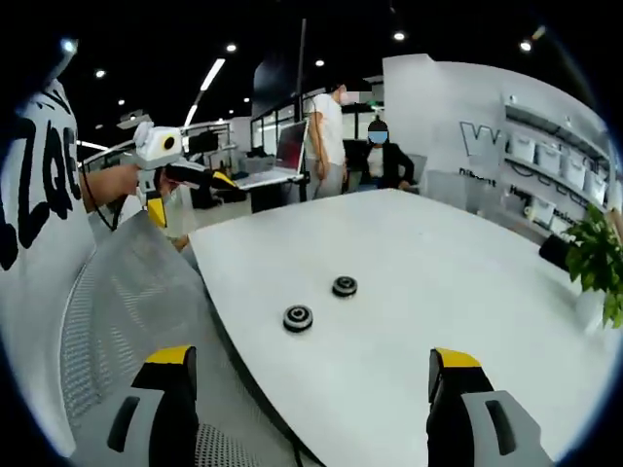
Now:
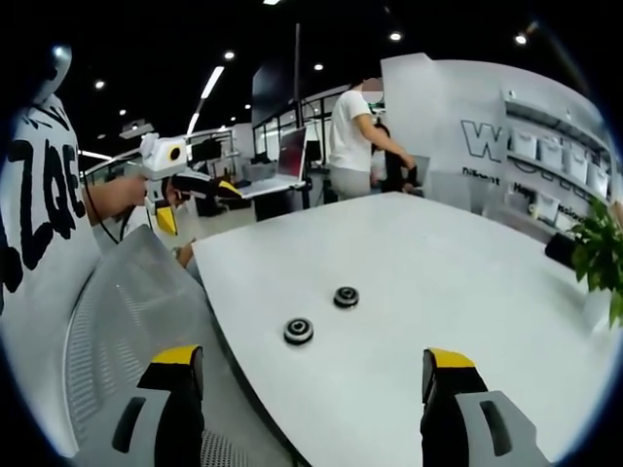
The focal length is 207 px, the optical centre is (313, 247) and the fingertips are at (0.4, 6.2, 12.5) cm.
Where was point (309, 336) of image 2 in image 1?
[308, 324]
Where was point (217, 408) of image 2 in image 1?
[215, 397]
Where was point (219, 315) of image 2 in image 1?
[218, 306]
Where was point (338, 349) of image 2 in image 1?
[337, 337]
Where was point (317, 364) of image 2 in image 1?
[316, 352]
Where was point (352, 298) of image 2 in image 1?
[351, 287]
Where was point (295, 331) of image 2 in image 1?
[295, 318]
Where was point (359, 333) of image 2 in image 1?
[358, 322]
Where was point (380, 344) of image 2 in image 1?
[378, 334]
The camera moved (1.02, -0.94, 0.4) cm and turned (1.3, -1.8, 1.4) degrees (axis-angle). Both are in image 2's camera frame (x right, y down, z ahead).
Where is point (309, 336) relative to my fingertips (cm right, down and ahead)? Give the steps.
In image 1: (308, 324)
Lens distortion: small
With the camera's turn undone = (308, 324) rotated by (-1.3, 1.8, -1.4) degrees = (316, 329)
Parallax in x = 316 - 309 = 7 px, too small to triangulate
Depth by eye ≈ 26.7 cm
Right of the camera ≈ -0.5 cm
Down from the camera ≈ 12.2 cm
From the fingertips = (right, down, depth) - fingertips = (-0.5, 12.2, 26.7) - (0.4, 6.2, 12.5) = (-0.9, 6.0, 14.2) cm
Would the fingertips close on that exact spot? no
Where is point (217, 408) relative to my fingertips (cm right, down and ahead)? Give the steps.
In image 1: (215, 397)
Lens distortion: too large to triangulate
Depth by eye ≈ 16.2 cm
Right of the camera ≈ -10.8 cm
Down from the camera ≈ 18.1 cm
From the fingertips = (right, down, depth) - fingertips = (-10.8, 18.1, 16.2) - (0.4, 6.2, 12.5) = (-11.2, 11.9, 3.7) cm
Would the fingertips close on that exact spot? no
